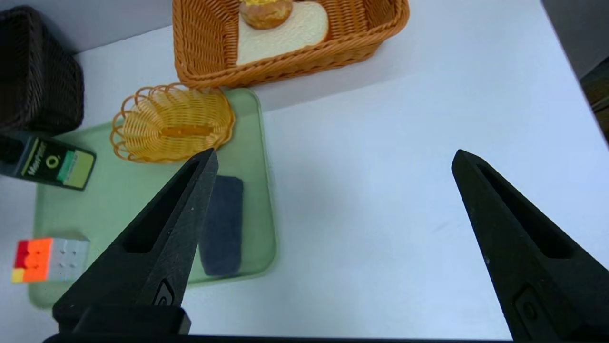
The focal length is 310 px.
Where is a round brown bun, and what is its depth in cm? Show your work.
Location: (263, 19)
Opposite edges: (241, 14), (289, 14)
Size in pixels = 289 - 241 = 48 px
Actual size ~ 6.6 cm
Distance from the camera = focal length * actual size / size in pixels = 310 * 6.6 / 48 = 42.6 cm
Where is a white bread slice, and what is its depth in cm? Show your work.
Location: (301, 32)
Opposite edges: (238, 40), (327, 19)
Size in pixels = sqrt((327 - 238)**2 + (40 - 19)**2) = 91 px
Actual size ~ 12.9 cm
Distance from the camera = focal length * actual size / size in pixels = 310 * 12.9 / 91 = 43.9 cm
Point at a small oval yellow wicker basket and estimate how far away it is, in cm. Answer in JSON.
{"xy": [176, 123], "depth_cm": 45.8}
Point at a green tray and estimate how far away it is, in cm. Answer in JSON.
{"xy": [92, 213], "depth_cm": 46.5}
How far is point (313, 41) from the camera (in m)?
0.41
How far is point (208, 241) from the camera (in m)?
0.37
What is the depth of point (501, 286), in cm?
8.6
